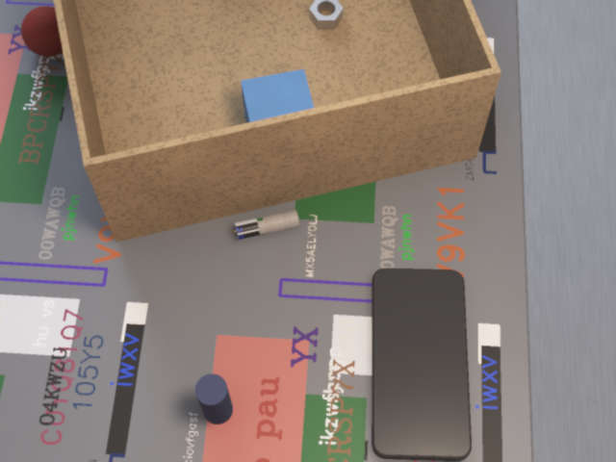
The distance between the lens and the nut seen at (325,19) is 839 millimeters.
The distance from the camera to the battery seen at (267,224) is 755 millimeters.
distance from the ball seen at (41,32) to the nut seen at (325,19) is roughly 241 millimeters
